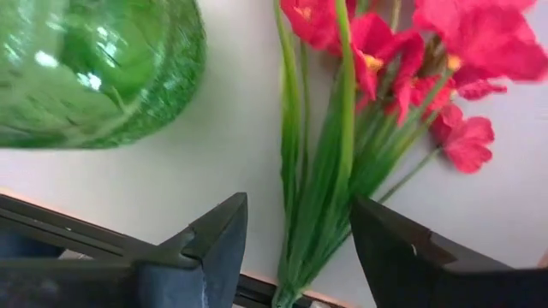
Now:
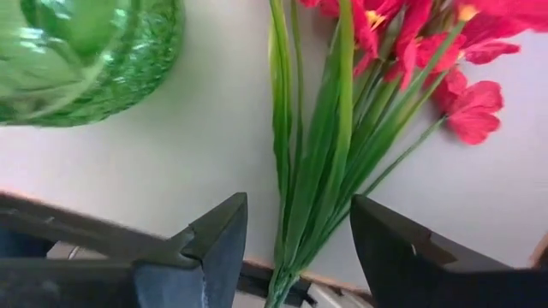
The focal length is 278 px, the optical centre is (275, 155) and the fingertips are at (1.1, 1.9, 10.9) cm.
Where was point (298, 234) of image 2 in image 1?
[301, 251]
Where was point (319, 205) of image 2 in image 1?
[322, 225]
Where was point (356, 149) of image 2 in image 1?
[358, 174]
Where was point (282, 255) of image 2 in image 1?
[286, 272]
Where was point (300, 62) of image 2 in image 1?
[308, 94]
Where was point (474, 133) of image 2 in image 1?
[469, 162]
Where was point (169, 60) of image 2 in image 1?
[190, 92]
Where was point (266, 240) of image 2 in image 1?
[270, 258]
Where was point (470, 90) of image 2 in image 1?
[463, 123]
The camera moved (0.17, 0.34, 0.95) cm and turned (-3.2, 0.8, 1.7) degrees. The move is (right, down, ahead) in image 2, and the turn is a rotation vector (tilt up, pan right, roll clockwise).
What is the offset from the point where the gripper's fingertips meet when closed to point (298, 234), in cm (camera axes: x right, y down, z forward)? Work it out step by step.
Match in image 1: (301, 251)
Lens distortion: small
Without the rotation = (301, 251) rotated by (3.2, -0.8, -1.7) degrees = (299, 233)
Disparity in x = 299 - 298 = 1 px, too small to triangulate
Depth ≈ 12.6 cm
Right of the camera = (x - centre x) · depth / focal length = (298 - 275) · 12.6 / 278 = 1.0 cm
Down from the camera = (y - centre y) · depth / focal length = (234 - 155) · 12.6 / 278 = 3.6 cm
From the fingertips = (right, down, depth) - fingertips = (1.0, 3.6, 12.6) - (1.1, 1.9, 10.9) = (-0.1, 1.7, 1.7) cm
Would the fingertips close on that exact spot? no
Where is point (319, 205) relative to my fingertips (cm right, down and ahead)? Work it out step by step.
Match in image 1: (322, 225)
Lens distortion: small
Without the rotation = (322, 225) rotated by (3.2, -0.8, -1.7) degrees = (319, 207)
Disparity in y = 207 - 205 = 2 px, too small to triangulate
Depth ≈ 12.0 cm
Right of the camera = (x - centre x) · depth / focal length = (319 - 275) · 12.0 / 278 = 1.9 cm
Down from the camera = (y - centre y) · depth / focal length = (205 - 155) · 12.0 / 278 = 2.2 cm
From the fingertips = (right, down, depth) - fingertips = (1.9, 2.2, 12.0) - (1.1, 1.9, 10.9) = (0.8, 0.3, 1.1) cm
Would the fingertips close on that exact spot? maybe
